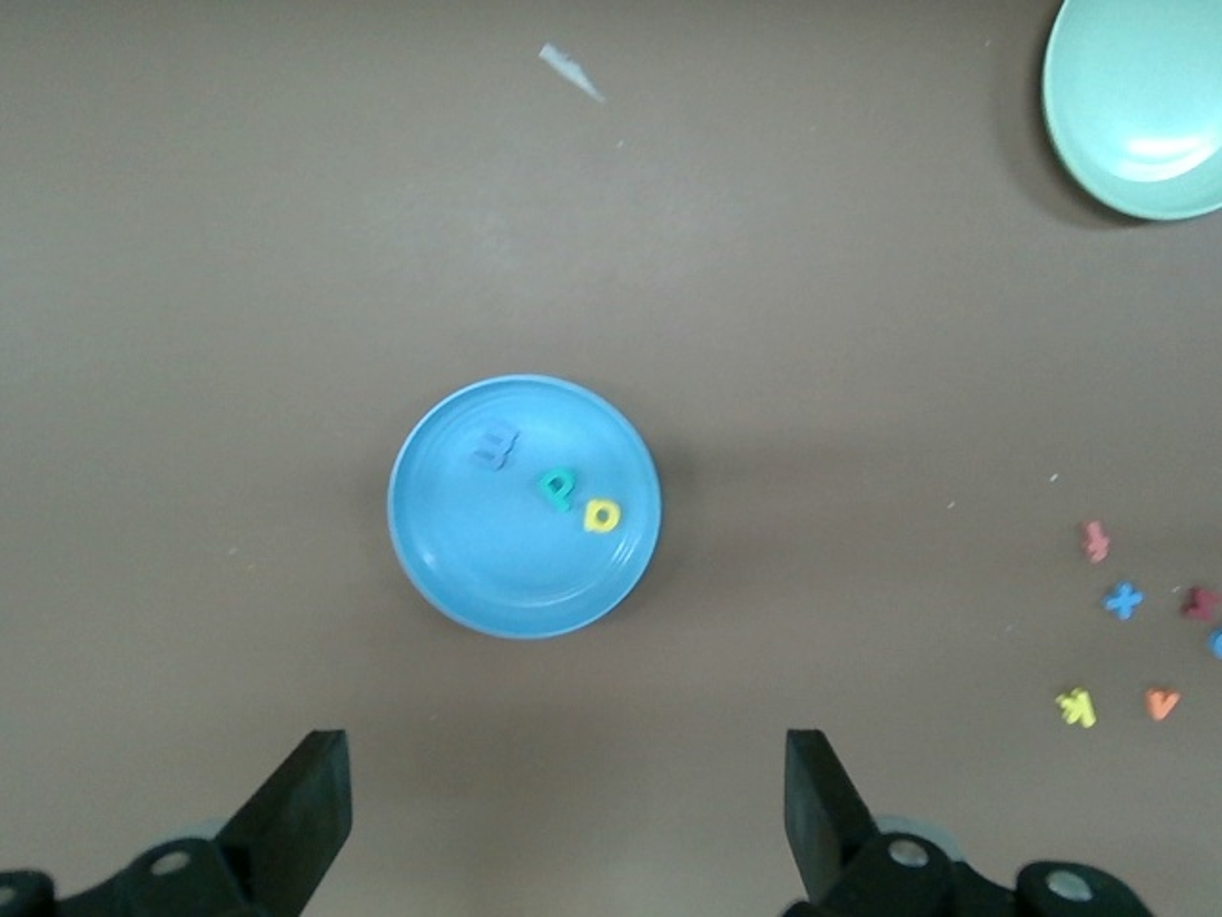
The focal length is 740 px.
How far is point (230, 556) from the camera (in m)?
0.56
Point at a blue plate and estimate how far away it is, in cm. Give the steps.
Location: (524, 501)
Edge pixels: (388, 506), (659, 506)
Span in pixels = 659 - 388 = 271 px
Physical span ≈ 19.7 cm
Depth = focal length × physical span / span in pixels = 740 × 19.7 / 271 = 53.8 cm
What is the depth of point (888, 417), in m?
0.56
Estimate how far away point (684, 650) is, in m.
0.59
